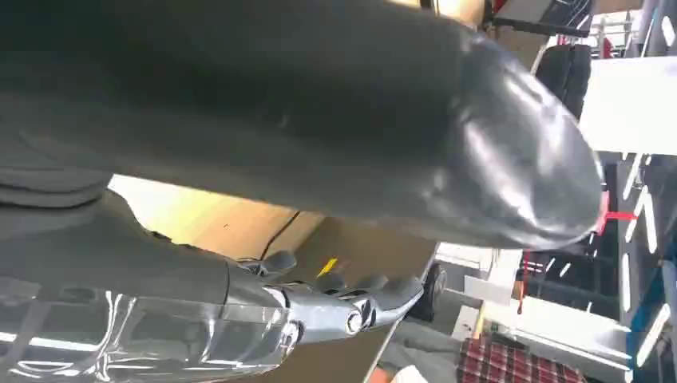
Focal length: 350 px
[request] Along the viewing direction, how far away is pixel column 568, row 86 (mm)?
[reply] 723 millimetres
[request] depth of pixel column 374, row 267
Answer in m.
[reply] 0.394 metres
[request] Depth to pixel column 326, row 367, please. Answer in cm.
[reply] 30.9 centimetres
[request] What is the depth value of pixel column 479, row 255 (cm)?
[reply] 64.1 centimetres
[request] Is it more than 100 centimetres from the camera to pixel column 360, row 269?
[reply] nope
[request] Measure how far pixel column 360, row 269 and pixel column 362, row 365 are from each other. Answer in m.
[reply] 0.129 metres
